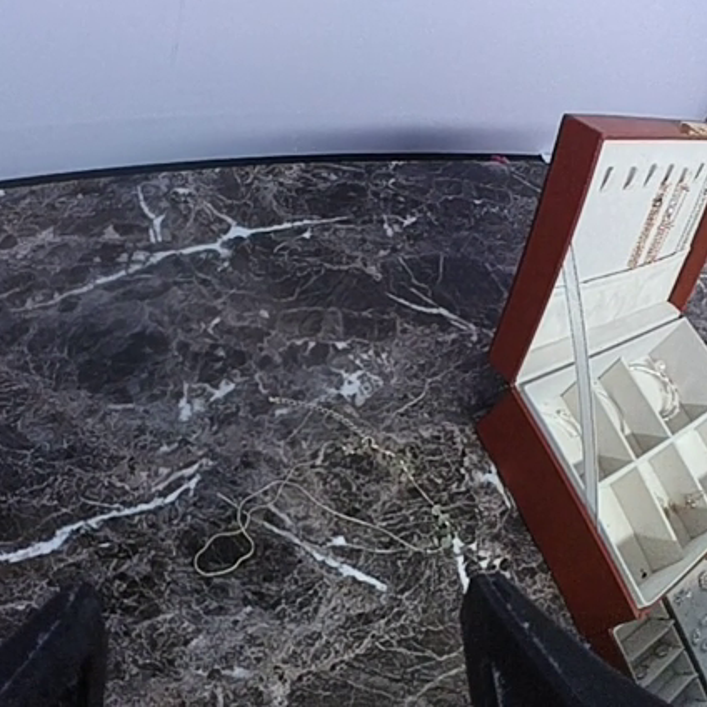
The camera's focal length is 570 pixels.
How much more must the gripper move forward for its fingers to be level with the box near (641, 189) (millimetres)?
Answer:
257 millimetres
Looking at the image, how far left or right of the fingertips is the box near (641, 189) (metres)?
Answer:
0.235 metres to the right
